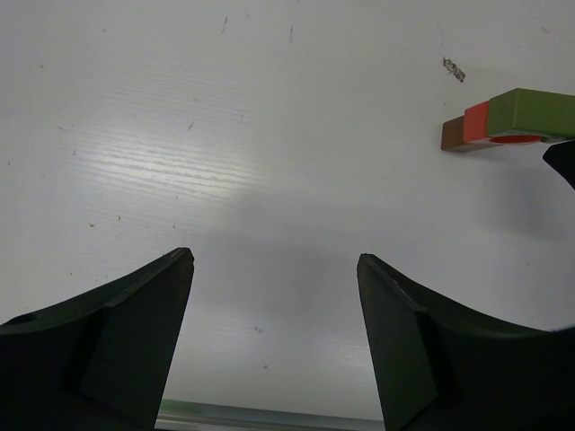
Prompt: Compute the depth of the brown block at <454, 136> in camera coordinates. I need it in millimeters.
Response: 347

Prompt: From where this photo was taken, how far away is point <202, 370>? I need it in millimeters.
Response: 353

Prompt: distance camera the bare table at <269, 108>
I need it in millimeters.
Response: 347

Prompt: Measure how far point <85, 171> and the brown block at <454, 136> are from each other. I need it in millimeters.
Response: 357

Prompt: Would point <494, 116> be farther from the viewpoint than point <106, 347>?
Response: yes

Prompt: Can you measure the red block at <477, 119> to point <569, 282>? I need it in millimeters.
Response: 247

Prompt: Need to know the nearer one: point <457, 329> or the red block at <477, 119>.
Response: point <457, 329>

